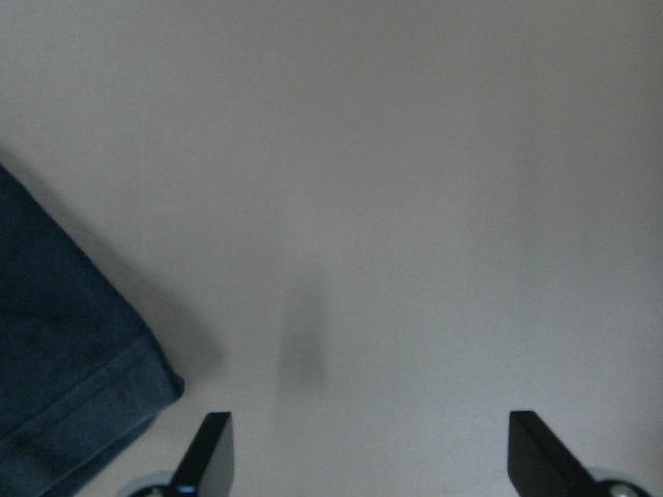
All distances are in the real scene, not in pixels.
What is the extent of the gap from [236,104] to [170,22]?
0.044 metres

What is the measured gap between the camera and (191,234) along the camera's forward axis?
0.624ft

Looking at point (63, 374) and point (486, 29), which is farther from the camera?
point (486, 29)

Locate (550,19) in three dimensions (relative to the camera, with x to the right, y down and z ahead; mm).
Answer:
(110, -115, 242)

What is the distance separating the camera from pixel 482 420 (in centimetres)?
20.6

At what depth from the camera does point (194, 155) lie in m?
0.196

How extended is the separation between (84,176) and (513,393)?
20.0 cm

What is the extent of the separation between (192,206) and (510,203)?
144 millimetres

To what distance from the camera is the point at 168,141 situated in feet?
0.638

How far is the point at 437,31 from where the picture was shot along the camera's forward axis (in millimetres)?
227

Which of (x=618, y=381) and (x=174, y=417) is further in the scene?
(x=618, y=381)

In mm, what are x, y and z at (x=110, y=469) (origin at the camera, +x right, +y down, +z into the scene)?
(-80, 80, 172)

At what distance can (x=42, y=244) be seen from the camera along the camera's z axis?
0.563 feet

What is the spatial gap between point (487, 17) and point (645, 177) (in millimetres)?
115

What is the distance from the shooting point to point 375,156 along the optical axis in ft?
0.699

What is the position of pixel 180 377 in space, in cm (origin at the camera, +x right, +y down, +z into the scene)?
(-5.6, 4.8, 17.7)

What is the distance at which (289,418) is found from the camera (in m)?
0.189

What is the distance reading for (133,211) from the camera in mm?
187

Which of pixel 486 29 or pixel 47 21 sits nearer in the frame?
pixel 47 21

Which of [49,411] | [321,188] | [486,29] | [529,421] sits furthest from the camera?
[486,29]

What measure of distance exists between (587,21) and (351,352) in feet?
0.685

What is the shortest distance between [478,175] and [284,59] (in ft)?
0.336

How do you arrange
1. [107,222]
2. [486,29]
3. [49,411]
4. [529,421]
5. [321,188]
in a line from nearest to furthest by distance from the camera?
[529,421] → [49,411] → [107,222] → [321,188] → [486,29]
